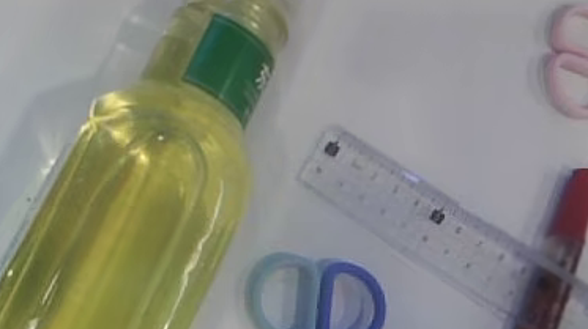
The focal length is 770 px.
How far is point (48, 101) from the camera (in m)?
0.288
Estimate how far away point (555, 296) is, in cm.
31.1
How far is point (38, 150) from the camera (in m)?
0.285
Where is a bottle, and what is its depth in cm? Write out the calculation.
Pixel: (84, 318)
Endpoints: (45, 198), (210, 281)
Apparent size = √((210 - 45)² + (281 - 198)²) = 185 px
Actual size ≈ 5.6 cm
Depth = focal length × actual size / apparent size = 770 × 5.6 / 185 = 23.3 cm
